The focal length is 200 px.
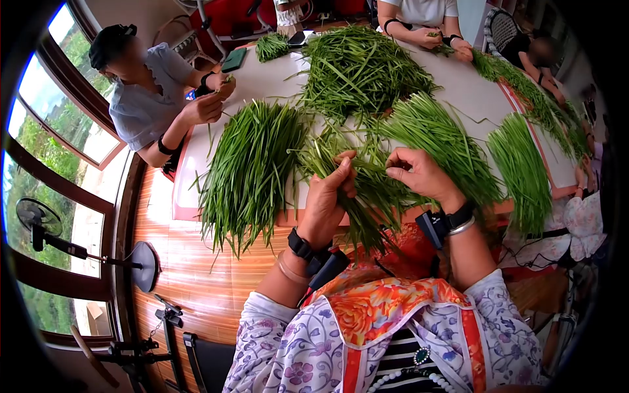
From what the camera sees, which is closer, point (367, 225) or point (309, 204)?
point (309, 204)

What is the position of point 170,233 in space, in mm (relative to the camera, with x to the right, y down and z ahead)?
(-1102, 359, 1254)

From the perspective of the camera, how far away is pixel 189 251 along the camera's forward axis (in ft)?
3.840

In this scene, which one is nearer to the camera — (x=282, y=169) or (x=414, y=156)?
(x=414, y=156)

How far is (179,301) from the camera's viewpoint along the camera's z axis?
1031mm

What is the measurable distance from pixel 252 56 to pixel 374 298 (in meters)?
0.891

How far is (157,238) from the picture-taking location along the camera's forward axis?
1254mm

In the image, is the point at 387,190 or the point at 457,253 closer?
the point at 457,253

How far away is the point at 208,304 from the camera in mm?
1013

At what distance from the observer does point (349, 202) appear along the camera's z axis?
1.113ft

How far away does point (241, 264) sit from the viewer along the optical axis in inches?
43.06

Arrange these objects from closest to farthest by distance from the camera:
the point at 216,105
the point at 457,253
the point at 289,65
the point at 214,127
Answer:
1. the point at 457,253
2. the point at 216,105
3. the point at 214,127
4. the point at 289,65

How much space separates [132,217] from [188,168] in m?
1.680

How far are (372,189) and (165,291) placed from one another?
1.609 metres

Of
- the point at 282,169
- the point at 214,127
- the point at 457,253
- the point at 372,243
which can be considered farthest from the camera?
the point at 214,127

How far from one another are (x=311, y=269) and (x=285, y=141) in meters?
0.276

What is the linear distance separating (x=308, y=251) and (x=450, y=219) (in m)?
0.241

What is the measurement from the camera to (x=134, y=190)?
4.732ft

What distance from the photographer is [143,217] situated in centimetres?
135.0

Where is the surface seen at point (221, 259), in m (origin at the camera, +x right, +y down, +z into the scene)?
(-0.567, 0.453, 1.107)

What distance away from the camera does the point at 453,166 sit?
0.368 meters

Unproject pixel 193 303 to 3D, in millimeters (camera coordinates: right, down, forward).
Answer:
(-806, 793, 1016)

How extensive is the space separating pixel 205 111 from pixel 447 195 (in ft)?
1.838
